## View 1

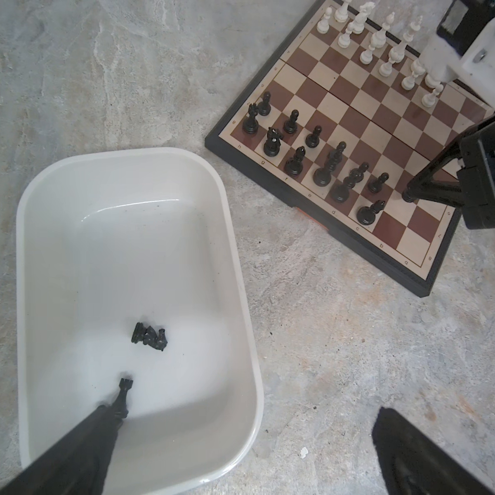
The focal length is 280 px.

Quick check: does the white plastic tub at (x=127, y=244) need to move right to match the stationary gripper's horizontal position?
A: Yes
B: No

A

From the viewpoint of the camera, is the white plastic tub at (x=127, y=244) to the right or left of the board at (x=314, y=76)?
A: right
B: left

B

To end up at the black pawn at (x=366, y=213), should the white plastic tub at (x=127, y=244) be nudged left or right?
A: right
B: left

A

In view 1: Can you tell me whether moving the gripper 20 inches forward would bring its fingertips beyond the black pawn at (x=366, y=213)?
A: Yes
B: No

A

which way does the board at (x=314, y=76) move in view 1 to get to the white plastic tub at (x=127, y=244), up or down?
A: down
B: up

A

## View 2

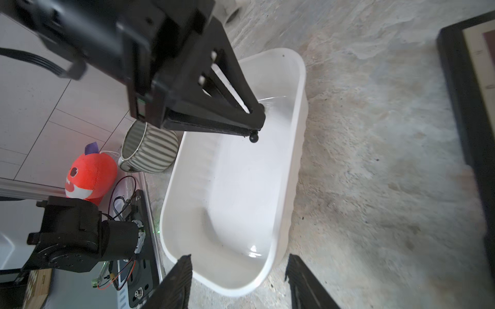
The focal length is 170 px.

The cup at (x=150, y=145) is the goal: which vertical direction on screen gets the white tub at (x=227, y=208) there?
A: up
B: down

A

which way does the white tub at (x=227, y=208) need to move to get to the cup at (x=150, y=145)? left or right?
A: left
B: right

A

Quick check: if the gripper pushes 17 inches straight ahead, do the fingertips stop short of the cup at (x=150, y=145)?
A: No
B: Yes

A

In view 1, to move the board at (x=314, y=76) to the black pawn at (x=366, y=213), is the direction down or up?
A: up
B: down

B

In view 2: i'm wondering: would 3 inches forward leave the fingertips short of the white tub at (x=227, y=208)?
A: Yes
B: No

A

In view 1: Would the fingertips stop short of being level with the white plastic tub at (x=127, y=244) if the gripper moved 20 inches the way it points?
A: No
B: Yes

A

